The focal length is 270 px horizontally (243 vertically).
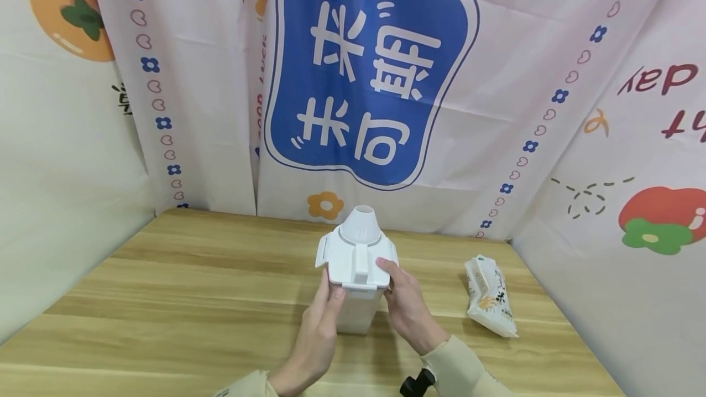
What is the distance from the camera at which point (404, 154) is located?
2.122 feet

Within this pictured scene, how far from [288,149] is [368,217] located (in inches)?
11.64

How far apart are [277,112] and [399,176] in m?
0.332

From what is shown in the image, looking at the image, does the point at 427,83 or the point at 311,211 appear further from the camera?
the point at 311,211

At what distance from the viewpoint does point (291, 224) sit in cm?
75.0

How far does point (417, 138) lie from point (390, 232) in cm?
32.5

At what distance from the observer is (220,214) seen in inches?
29.63

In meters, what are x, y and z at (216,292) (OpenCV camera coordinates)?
(-0.265, 0.202, 0.525)

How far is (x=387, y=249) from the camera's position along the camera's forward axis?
18.47 inches

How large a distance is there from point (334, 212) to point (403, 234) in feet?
0.735

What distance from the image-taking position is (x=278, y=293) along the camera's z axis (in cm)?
53.8

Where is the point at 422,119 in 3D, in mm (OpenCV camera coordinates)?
(161, -205, 615)

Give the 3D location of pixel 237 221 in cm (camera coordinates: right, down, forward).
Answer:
(-31.4, 6.8, 73.3)

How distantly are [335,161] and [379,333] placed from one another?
0.428m

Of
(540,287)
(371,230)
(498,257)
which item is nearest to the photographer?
(371,230)

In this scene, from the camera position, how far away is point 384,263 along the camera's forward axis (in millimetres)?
423

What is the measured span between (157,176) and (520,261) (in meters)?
0.996

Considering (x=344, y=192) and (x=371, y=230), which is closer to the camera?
(x=371, y=230)

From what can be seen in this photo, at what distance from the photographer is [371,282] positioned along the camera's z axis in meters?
0.396

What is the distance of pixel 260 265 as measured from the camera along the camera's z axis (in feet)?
1.964

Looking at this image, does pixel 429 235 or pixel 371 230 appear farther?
pixel 429 235

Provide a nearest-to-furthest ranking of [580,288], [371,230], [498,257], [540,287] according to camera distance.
[371,230]
[580,288]
[540,287]
[498,257]

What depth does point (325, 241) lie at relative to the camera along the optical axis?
481 mm
